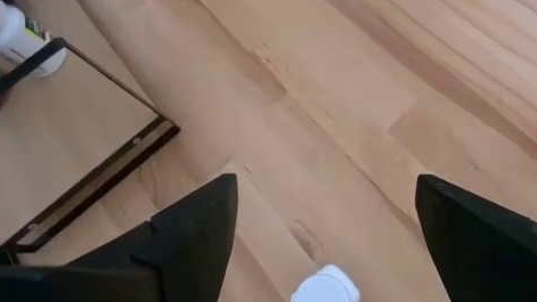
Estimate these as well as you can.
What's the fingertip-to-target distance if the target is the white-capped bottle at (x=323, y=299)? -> ~7.0 inches.
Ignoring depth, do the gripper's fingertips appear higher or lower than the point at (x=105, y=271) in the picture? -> Higher.
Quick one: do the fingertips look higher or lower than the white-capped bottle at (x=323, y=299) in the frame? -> Higher.
